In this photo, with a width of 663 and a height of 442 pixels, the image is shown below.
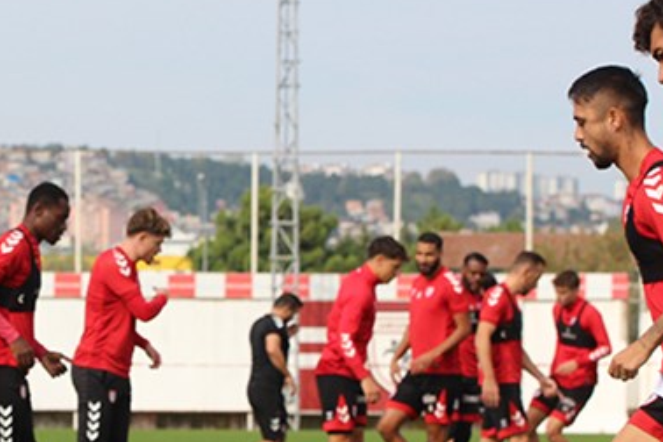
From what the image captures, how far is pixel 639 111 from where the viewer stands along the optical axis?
9295mm

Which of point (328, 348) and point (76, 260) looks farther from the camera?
point (76, 260)

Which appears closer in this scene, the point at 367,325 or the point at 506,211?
the point at 367,325

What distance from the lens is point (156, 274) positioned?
37.3m

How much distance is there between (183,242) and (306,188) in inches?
456

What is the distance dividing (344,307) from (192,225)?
2736 centimetres

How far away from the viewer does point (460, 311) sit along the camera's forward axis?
66.9 feet

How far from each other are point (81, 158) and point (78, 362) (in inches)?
1033

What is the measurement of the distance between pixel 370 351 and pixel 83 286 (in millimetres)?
5506

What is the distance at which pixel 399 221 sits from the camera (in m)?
41.5

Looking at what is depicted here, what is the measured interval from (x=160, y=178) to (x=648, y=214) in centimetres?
3442

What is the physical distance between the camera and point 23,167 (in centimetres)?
4802

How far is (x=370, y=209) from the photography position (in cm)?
4256

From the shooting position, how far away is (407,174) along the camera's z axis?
4189 cm

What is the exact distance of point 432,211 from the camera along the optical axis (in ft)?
144

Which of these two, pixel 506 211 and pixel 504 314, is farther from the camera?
pixel 506 211

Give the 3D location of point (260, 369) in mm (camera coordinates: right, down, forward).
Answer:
(-740, 1549, 22979)

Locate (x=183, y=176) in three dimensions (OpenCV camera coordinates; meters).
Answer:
(-2.99, -0.91, 44.37)

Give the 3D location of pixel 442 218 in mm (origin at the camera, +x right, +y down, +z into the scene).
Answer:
(2322, -50, 46455)

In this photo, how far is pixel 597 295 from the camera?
37646 mm

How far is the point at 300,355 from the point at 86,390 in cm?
2157
